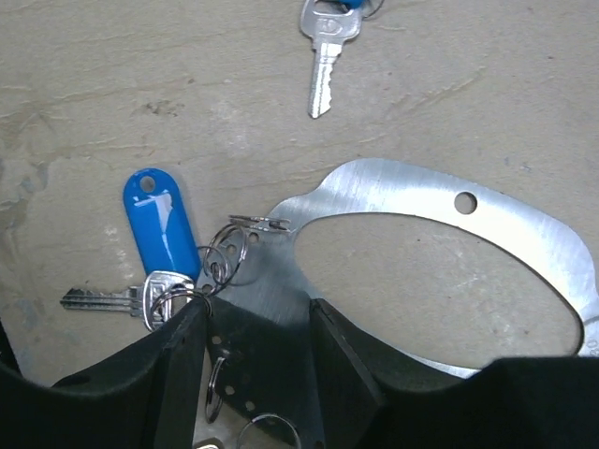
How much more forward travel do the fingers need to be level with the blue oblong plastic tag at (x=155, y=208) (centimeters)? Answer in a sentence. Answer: Counting only the direction the gripper points, the blue oblong plastic tag at (x=155, y=208) is ahead of the jaw tips by 3cm.
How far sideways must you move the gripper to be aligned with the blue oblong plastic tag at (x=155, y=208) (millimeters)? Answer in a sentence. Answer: Compared with the fingertips, the blue oblong plastic tag at (x=155, y=208) sits off to the side by 40mm to the left.
